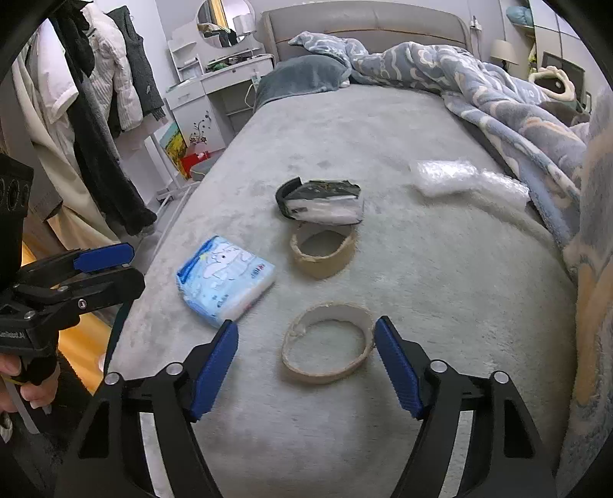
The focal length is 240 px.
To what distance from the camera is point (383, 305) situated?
143 mm

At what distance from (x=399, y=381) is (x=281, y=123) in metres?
0.530

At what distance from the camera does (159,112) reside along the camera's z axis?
778mm

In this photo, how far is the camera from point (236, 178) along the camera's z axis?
0.312 metres

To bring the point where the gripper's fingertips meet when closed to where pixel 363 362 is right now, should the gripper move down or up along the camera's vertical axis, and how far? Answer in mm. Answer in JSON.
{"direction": "down", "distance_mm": 22}

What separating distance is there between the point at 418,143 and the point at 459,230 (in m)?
0.201

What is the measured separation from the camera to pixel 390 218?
195 mm

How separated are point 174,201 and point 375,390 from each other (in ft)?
4.898

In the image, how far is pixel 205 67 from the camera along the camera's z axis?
121.2 centimetres

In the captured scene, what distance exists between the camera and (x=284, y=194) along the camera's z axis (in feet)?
0.752

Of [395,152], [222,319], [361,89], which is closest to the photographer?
[222,319]

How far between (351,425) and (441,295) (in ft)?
0.324

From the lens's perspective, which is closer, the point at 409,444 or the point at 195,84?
the point at 409,444

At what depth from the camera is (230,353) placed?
104 mm

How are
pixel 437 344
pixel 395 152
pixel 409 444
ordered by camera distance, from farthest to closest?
pixel 395 152 > pixel 437 344 > pixel 409 444

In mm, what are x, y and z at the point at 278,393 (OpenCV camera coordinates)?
(-15, 77, 117)

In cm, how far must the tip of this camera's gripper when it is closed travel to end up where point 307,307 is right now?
2.4

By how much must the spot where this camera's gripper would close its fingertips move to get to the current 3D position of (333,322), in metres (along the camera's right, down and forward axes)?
(0.016, 0.003, 0.013)

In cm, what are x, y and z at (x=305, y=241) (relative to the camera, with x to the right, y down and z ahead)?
(0.0, -1.3, 19.4)

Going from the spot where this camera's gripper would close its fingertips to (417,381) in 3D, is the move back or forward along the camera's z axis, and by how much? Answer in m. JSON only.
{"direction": "back", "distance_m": 0.061}

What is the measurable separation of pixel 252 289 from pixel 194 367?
0.256 ft

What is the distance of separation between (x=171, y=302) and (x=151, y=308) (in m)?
0.026

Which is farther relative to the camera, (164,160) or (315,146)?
(164,160)

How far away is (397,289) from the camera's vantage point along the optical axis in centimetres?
14.8

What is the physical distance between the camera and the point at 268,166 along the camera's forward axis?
315mm

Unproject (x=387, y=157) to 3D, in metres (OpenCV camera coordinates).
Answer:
(0.107, -0.132, 0.275)
